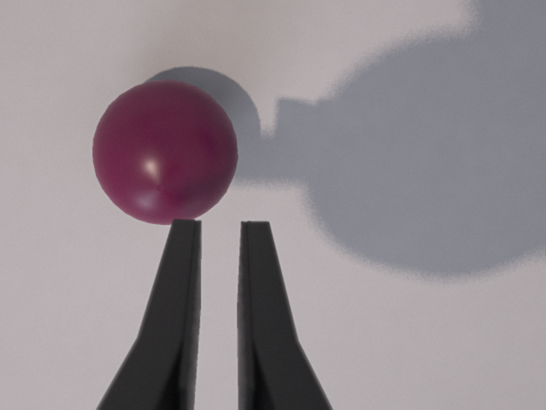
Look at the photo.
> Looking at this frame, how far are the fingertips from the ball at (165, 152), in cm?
4.2 cm.
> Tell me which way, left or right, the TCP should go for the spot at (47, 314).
Left.
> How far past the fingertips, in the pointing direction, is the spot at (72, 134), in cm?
7.6 cm.
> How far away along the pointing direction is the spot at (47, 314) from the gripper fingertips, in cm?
7.5 cm.
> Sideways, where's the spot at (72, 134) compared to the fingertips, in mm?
Left: 47 mm.
